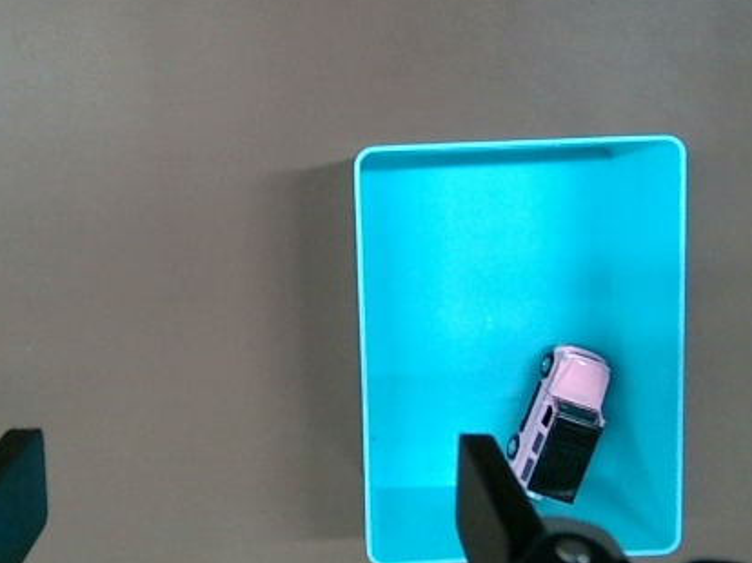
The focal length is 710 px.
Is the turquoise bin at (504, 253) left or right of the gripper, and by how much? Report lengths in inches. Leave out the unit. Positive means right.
7.0
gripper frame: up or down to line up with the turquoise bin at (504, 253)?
down
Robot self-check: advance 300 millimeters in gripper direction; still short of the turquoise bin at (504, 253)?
Yes
